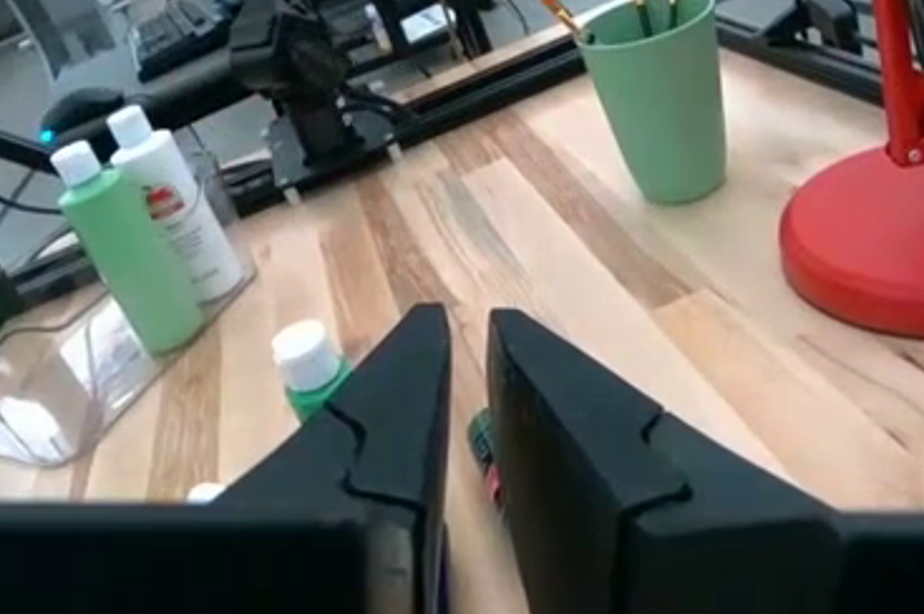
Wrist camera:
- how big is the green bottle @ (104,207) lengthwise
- 16.7 cm end to end.
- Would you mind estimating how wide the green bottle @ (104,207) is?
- Just about 5.1 cm.
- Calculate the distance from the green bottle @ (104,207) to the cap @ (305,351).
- Around 26.0 cm, point to point.
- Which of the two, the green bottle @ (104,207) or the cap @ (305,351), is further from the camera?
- The farther one is the green bottle.
